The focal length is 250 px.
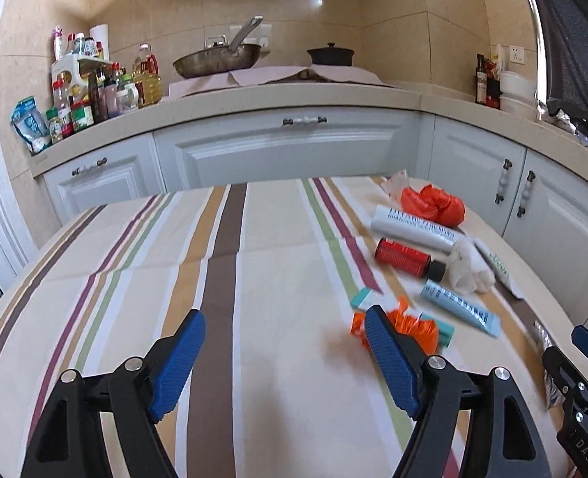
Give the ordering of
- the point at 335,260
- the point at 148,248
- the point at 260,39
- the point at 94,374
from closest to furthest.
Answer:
the point at 94,374 < the point at 335,260 < the point at 148,248 < the point at 260,39

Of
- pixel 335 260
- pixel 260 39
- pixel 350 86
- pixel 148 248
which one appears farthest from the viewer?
pixel 260 39

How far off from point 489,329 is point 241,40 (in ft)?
2.615

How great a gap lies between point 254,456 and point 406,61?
1177mm

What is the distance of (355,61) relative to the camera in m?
1.025

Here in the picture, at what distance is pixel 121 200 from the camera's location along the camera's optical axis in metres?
0.562

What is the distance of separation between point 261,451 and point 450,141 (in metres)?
0.814

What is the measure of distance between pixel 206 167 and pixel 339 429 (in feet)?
2.082

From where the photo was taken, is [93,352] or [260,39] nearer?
[93,352]

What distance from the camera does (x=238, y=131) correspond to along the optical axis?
1.922 ft

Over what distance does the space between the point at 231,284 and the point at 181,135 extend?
0.495 metres

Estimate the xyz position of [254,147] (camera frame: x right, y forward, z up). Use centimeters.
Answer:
(-10.1, 62.1, 23.9)

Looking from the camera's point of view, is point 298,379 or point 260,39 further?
point 260,39

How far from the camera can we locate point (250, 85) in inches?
21.59

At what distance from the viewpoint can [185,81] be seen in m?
0.622

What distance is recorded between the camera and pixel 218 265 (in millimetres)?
245

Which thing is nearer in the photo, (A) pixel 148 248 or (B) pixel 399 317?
(B) pixel 399 317

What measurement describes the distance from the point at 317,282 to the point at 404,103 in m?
0.694

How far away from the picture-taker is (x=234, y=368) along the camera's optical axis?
0.152 meters

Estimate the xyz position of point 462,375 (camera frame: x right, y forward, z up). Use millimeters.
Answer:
(58, 62, -45)

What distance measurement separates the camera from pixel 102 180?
51.8cm

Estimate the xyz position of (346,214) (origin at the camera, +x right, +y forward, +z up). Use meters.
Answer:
(0.069, 0.328, 0.033)

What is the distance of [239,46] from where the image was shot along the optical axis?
59.6 centimetres
